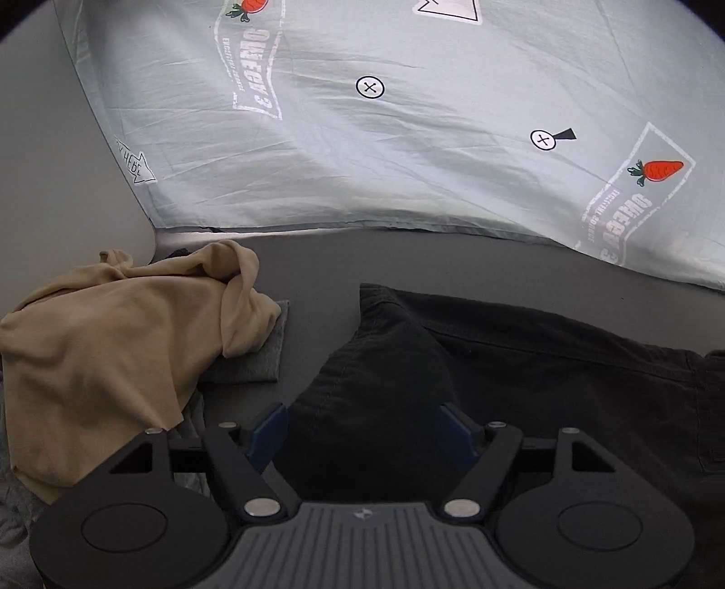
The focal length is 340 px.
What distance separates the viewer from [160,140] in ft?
1.199

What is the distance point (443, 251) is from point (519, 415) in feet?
0.772

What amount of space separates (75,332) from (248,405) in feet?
0.523

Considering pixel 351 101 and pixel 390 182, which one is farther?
pixel 390 182

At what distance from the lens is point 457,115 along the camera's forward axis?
11.69 inches

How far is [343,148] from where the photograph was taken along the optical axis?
365mm

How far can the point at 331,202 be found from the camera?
1.430ft

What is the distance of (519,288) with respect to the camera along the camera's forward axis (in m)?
0.344

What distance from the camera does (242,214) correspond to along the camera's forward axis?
1.449ft

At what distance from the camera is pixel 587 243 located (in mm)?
359

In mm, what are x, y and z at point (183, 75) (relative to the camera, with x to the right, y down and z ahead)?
(-235, -335, 304)

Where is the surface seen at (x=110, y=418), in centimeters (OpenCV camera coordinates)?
(-18.8, 6.6, 19.4)

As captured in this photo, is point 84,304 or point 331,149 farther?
point 331,149

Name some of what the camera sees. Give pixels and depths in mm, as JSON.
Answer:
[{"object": "folded grey cloth", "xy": [258, 358], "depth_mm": 297}, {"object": "black trousers", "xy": [521, 363], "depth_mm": 246}, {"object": "pale sheet", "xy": [408, 136], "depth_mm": 332}, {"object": "dark grey table", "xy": [317, 272], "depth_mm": 386}]

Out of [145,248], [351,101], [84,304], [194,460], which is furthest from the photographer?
[145,248]

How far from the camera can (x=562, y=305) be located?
322 millimetres

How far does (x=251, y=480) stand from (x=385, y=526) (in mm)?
34

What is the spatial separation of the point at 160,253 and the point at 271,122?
0.278 meters
